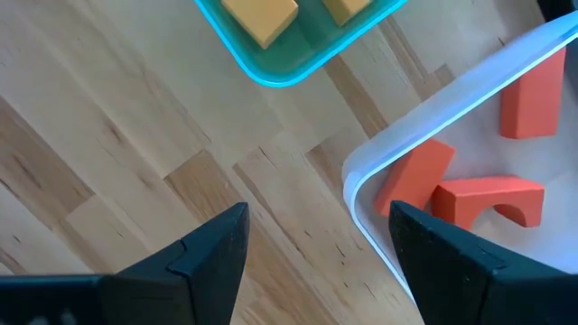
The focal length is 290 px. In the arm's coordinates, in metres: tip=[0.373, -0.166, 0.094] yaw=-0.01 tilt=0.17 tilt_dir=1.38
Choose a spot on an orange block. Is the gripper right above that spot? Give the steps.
Orange block: pixel (510, 193)
Spot straight below the gripper: (304, 162)
Offset right in the image ≈ 0.134 m
Offset up in the image ≈ -0.017 m
Image right, in the arm's axes = (cos(yaw), sin(yaw)) = (cos(-0.01), sin(-0.01)) = (1.000, -0.010)
Image up, in the arm's axes = (-sin(yaw), cos(yaw)) = (0.010, 1.000)
Move = offset right × image right + offset up × image up = 0.134 × (1.000, -0.010) + (-0.017) × (0.010, 1.000) = (0.134, -0.018) m
New position = tip + move = (0.373, -0.166) + (0.134, -0.018) = (0.507, -0.184) m
Length of the move = √(0.134² + (-0.018)²) = 0.135 m
Lined up (within 0.02 m)? 0.135 ≥ 0.02, so no
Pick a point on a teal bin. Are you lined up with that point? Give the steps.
Teal bin: pixel (312, 41)
Spot straight below the gripper: (304, 162)
Offset right in the image ≈ 0.004 m
Offset up in the image ≈ 0.081 m
Image right, in the arm's axes = (cos(yaw), sin(yaw)) = (cos(-0.01), sin(-0.01)) = (1.000, -0.010)
Image up, in the arm's axes = (-sin(yaw), cos(yaw)) = (0.010, 1.000)
Move = offset right × image right + offset up × image up = 0.004 × (1.000, -0.010) + 0.081 × (0.010, 1.000) = (0.005, 0.081) m
New position = tip + move = (0.373, -0.166) + (0.005, 0.081) = (0.378, -0.085) m
Length of the move = √(0.005² + 0.081²) = 0.081 m
Lined up (within 0.02 m)? 0.081 ≥ 0.02, so no
